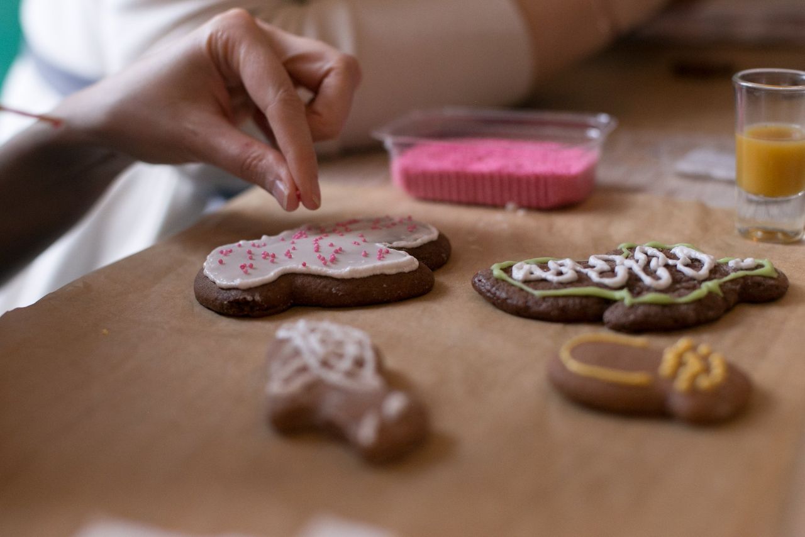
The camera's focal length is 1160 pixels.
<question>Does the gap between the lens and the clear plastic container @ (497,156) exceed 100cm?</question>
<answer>no</answer>
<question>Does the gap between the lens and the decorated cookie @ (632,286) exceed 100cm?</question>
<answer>no</answer>
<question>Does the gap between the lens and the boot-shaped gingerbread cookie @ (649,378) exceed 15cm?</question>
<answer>yes</answer>
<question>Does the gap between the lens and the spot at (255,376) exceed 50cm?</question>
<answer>no</answer>
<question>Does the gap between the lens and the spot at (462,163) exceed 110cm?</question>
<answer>no</answer>
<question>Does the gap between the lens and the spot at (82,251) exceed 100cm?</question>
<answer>no</answer>
